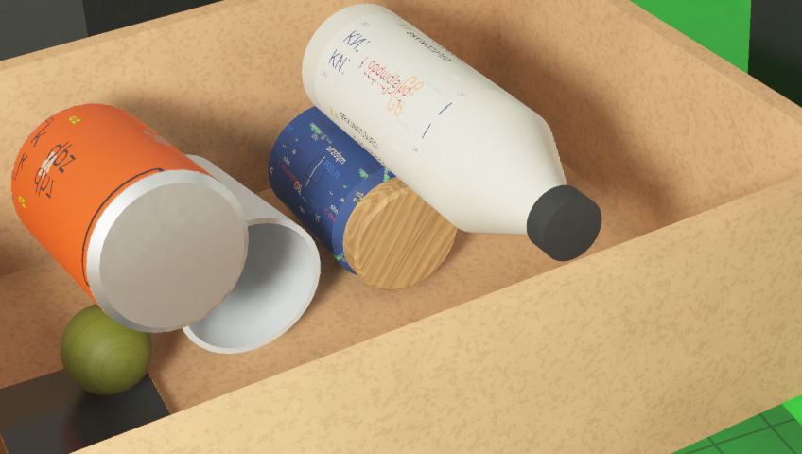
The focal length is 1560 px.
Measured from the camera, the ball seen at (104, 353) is 70.2 cm away.
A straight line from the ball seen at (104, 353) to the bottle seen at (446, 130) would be 18.3 cm long.
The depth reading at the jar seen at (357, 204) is 77.4 cm.
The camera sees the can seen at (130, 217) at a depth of 64.5 cm.
